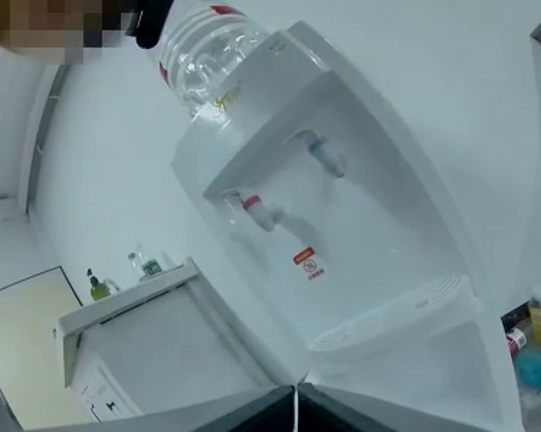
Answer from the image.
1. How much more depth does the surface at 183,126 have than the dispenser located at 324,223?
20.0in
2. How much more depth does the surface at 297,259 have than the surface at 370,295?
1.8in
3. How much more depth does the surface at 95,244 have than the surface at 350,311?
36.7in
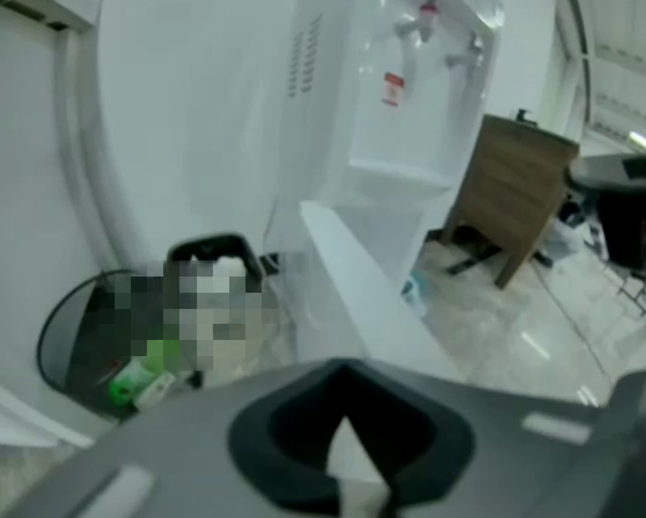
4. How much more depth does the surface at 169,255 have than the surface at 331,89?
9.7in
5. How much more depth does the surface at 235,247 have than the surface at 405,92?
11.8in
